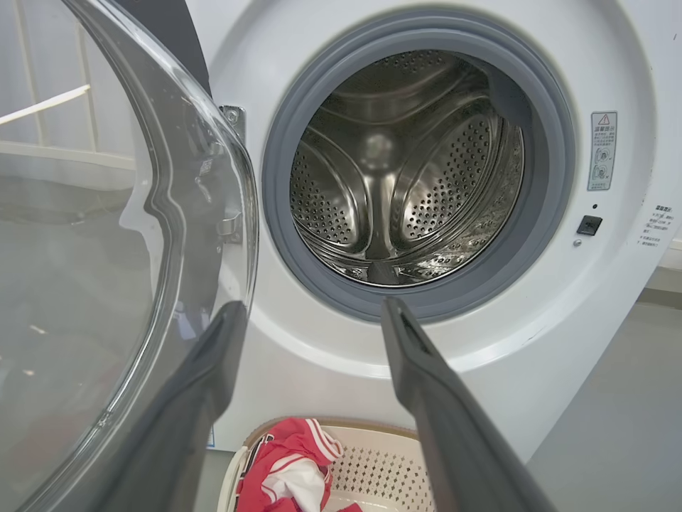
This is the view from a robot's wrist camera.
Input: Distance of the red clothes located at column 289, row 476 from the lens? Spell it out.
Output: Four hundred seventeen millimetres
Input: Check whether the distance from the camera to the cream basket located at column 381, row 463 is below 200 millimetres. True or false?
Output: False
Input: I'd like the distance from the camera to point column 366, row 324. Spell it out.
Output: Four hundred fifty-eight millimetres
Input: How far is the white washing machine located at column 616, row 269 from where the picture was taken? Spell it out.
Output: Four hundred seven millimetres
Input: What's the straight distance from the white washing machine located at column 616, row 269 over to point column 580, row 338? Spell it out.
Output: Ninety-eight millimetres
